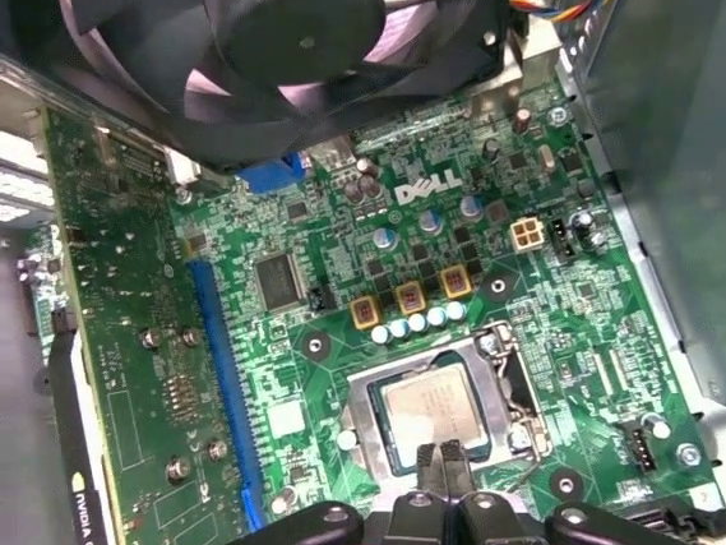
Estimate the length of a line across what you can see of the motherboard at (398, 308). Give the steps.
Physical size ≈ 18.5 cm
Opposite edges: (83, 336), (642, 288)
Apparent size = √((642 - 83)² + (336 - 288)²) = 561 px
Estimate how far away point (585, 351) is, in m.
0.187
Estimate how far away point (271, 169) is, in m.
0.196
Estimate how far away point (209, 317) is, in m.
0.200
